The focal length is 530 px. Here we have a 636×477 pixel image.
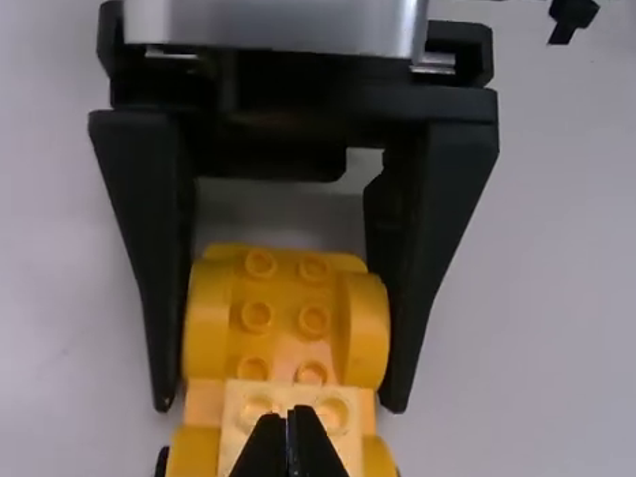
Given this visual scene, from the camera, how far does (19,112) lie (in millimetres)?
193

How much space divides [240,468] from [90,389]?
10.2 centimetres

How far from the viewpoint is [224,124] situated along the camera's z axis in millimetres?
134

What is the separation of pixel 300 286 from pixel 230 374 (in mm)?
30

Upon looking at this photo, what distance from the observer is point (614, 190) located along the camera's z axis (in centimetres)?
23.7

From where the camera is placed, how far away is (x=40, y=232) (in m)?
0.172

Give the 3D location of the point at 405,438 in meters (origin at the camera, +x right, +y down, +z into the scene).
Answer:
(0.027, 0.062, 0.166)

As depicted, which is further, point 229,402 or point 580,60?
point 580,60

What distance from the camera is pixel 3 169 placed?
180 mm

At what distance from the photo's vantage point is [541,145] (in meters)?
0.241

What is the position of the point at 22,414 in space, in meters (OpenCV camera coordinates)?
(-0.084, 0.050, 0.145)

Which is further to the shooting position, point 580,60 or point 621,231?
point 580,60

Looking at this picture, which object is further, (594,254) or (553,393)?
(594,254)

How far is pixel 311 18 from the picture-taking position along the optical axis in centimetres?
7.3

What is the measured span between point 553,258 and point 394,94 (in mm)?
119

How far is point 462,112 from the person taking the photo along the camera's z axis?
13.2 cm

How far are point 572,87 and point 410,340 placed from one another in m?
0.185

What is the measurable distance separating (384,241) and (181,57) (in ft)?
0.261

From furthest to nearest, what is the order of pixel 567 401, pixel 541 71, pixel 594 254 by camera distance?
pixel 541 71, pixel 594 254, pixel 567 401

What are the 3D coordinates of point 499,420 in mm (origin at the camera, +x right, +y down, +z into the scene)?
(59, 59, 176)

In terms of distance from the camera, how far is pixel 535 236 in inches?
8.50

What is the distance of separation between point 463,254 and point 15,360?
0.515 feet

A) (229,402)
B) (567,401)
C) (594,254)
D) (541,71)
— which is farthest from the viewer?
(541,71)
